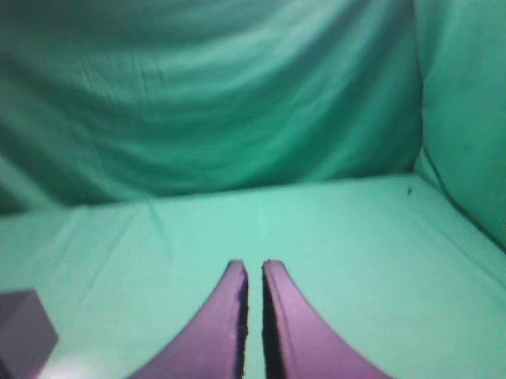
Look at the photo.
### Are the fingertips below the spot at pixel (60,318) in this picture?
No.

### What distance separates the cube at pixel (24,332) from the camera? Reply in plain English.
Roughly 39.6 centimetres from the viewpoint.

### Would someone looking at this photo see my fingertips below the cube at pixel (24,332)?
No.

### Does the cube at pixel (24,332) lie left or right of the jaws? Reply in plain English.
Should be left.

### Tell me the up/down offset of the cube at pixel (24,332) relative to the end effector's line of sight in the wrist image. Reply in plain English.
Roughly 23.6 centimetres down.

